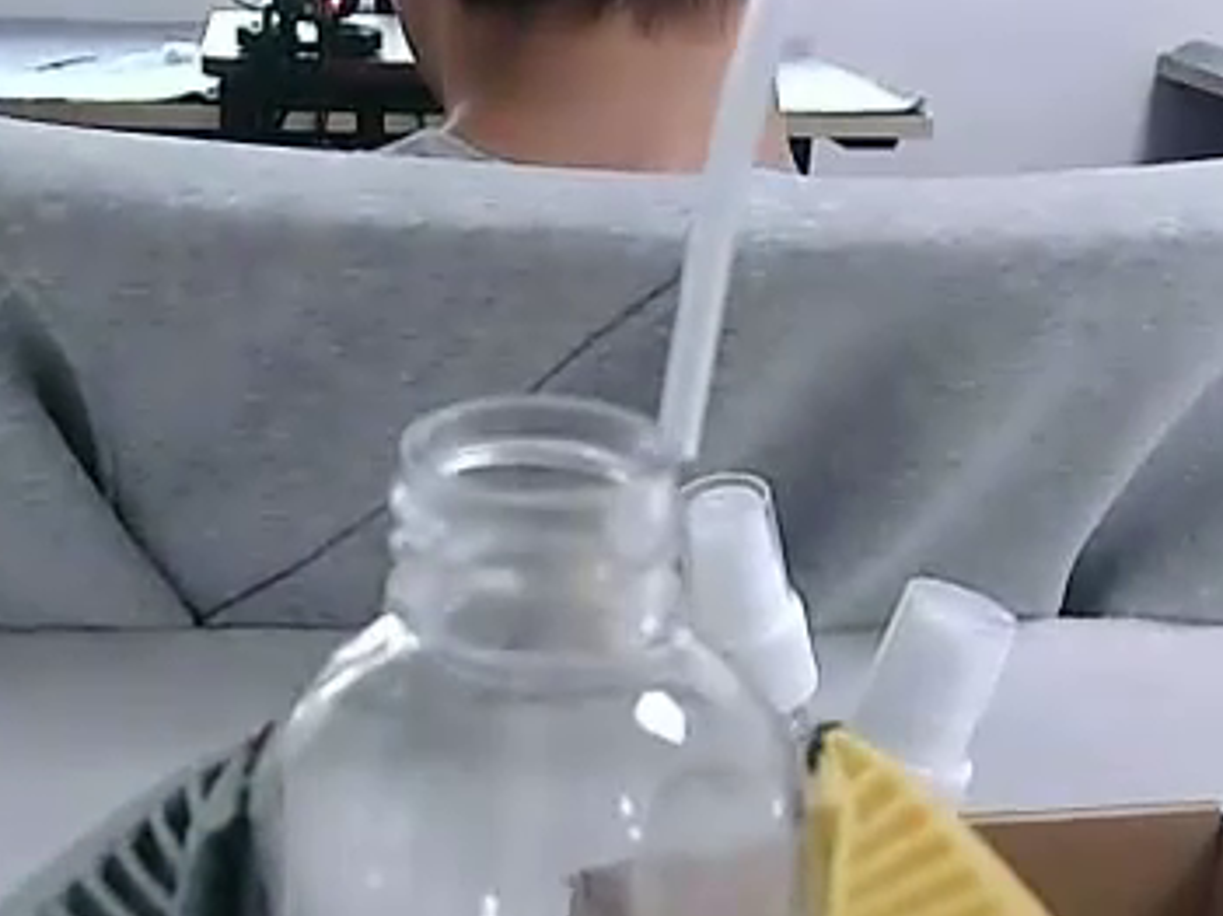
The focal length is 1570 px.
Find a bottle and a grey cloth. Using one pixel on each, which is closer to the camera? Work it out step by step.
Bottle: pixel (532, 805), depth ≈ 12.6 cm
Grey cloth: pixel (43, 372), depth ≈ 39.6 cm
Depths: 12.6 < 39.6
Closer: bottle
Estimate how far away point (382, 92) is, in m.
1.114
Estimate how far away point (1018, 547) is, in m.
0.493
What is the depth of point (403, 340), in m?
0.382
